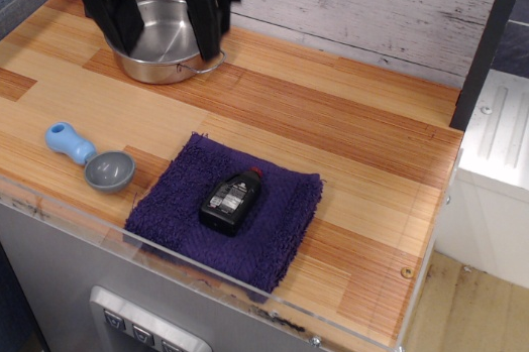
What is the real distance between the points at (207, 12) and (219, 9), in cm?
0.9
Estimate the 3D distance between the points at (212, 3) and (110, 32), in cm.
7.3
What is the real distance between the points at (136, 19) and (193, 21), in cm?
6.0
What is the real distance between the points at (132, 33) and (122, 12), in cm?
1.8
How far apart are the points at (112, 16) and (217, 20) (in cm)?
6.4
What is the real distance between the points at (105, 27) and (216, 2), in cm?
7.3
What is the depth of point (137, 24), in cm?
37.3
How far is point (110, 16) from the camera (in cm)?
34.2
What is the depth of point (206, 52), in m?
0.34
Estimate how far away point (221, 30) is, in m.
0.35
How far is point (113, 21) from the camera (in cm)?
34.6
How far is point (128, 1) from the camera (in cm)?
35.9
